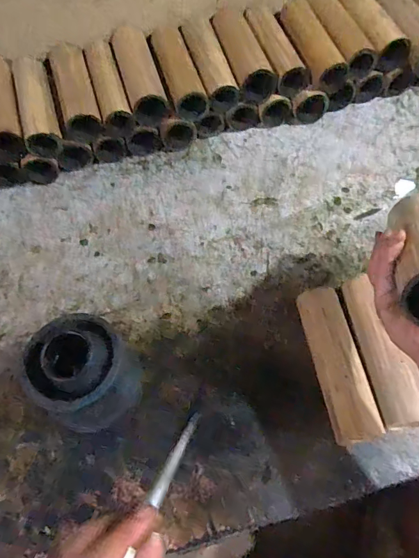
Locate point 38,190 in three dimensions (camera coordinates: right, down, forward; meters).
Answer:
(-0.272, -0.141, 0.673)

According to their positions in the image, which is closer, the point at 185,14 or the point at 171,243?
the point at 171,243

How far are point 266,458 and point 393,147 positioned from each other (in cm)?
51.4

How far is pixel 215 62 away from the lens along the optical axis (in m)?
0.650

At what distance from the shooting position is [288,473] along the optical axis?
17.29 inches

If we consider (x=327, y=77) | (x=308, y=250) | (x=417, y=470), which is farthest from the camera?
(x=327, y=77)

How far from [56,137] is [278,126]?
354 mm

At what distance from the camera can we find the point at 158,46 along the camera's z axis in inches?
26.84

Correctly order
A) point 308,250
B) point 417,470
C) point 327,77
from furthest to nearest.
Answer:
point 327,77 > point 308,250 > point 417,470

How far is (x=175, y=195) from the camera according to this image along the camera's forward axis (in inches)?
25.50

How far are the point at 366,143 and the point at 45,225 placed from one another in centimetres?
52.0

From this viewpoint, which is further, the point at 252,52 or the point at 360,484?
the point at 252,52

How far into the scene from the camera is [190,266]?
581mm

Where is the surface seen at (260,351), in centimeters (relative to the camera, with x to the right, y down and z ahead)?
(6.5, 9.1, 51.3)

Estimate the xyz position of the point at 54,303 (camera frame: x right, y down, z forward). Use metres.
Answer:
(-0.210, 0.034, 0.568)

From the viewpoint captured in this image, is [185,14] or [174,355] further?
[185,14]

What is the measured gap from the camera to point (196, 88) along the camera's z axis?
0.627m

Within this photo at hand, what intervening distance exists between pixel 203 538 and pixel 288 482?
0.104m

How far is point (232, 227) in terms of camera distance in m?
0.610

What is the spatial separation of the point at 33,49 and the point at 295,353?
643 millimetres

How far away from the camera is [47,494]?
1.446ft

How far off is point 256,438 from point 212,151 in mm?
450

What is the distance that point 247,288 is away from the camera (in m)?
0.557
